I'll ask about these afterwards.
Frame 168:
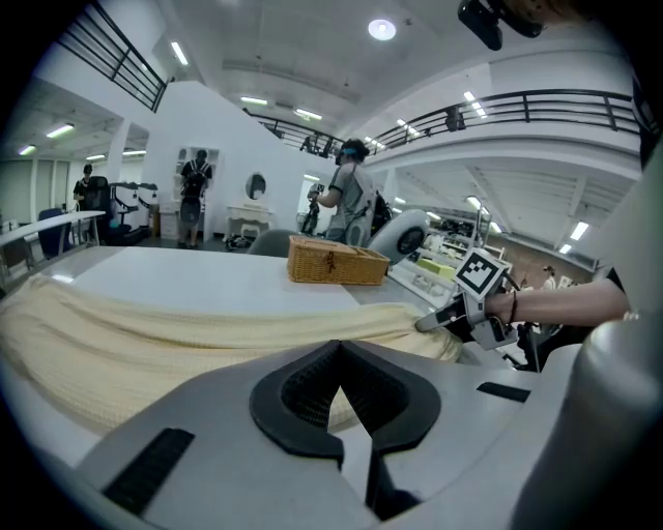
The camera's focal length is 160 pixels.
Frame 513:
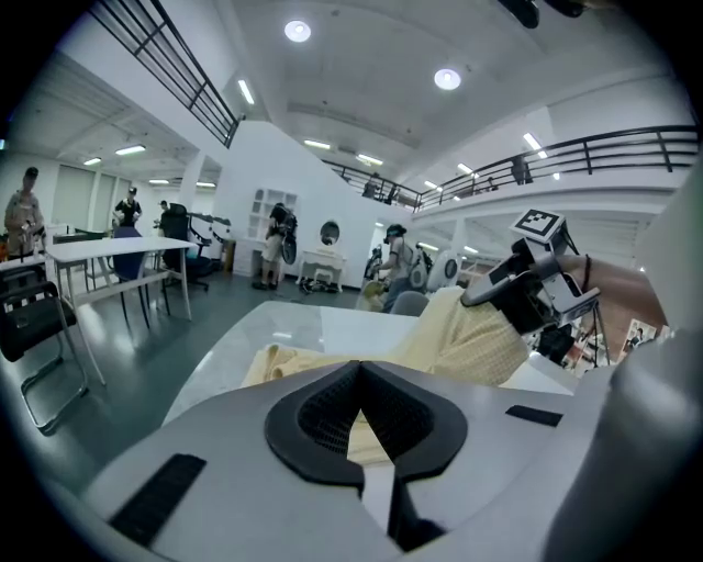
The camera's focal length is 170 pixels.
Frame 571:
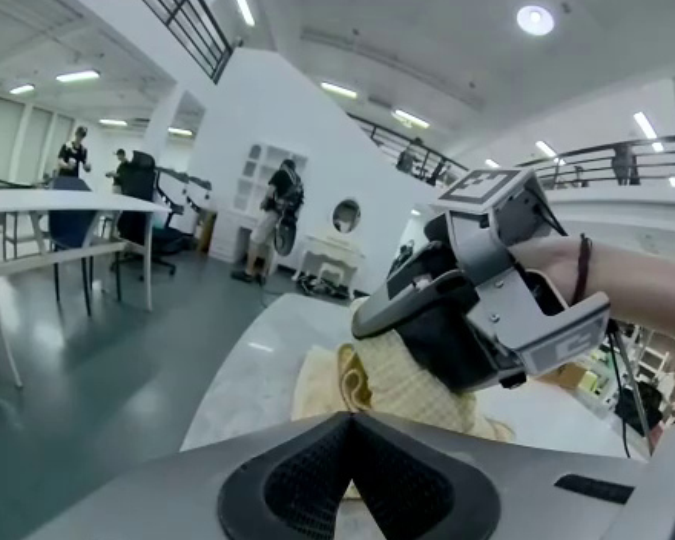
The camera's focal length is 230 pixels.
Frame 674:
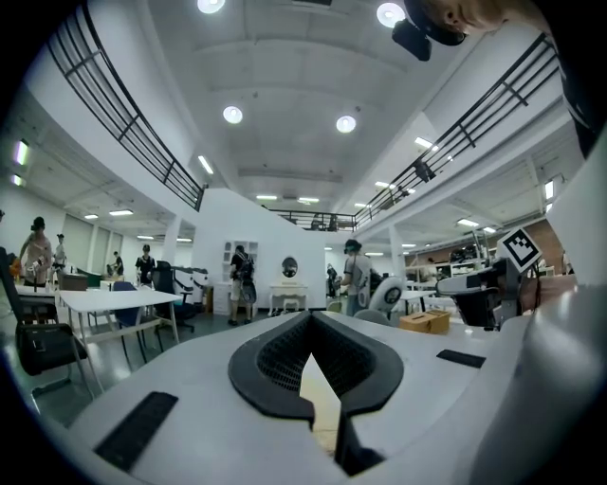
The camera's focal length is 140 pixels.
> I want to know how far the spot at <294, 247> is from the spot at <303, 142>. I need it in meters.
about 4.23 m
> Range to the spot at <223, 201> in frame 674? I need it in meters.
about 4.09 m
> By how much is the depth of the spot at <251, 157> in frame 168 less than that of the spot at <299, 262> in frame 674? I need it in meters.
1.28 m
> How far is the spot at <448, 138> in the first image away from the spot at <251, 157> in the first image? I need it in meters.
about 3.86 m
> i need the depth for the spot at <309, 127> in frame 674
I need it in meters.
about 4.37 m
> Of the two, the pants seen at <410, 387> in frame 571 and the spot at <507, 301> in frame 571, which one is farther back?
the pants seen at <410, 387> in frame 571
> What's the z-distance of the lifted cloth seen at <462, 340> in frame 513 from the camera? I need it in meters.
about 0.23 m
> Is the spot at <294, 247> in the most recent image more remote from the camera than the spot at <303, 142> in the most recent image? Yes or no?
no
